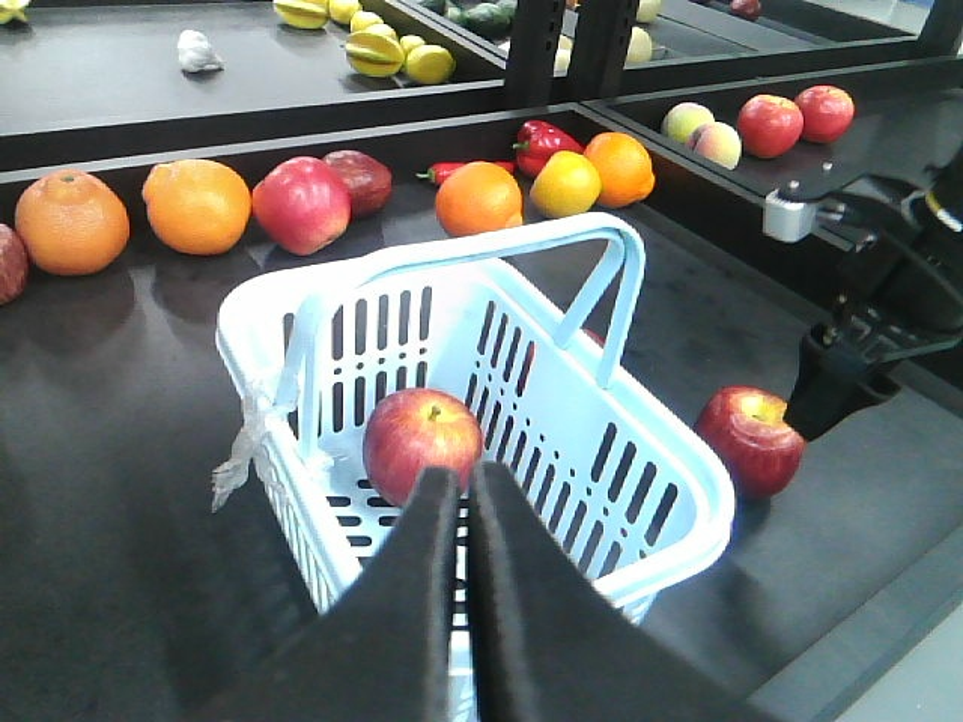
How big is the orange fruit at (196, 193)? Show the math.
True span ≈ 8.8 cm
Edge pixels: (196, 160), (196, 254)
Span in pixels = 254 − 160 = 94 px
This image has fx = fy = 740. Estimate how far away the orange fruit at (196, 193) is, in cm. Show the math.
Depth = focal length × true span ÷ span in pixels = 740 × 8.8 ÷ 94 = 69.3 cm
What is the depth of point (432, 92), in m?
1.01
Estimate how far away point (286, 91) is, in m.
1.12
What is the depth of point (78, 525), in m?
0.47
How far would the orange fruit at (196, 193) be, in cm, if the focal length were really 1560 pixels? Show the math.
Depth = focal length × true span ÷ span in pixels = 1560 × 8.8 ÷ 94 = 146.0 cm
